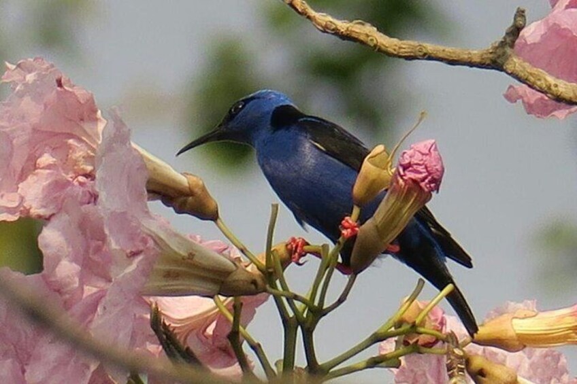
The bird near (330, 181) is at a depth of 505 mm.
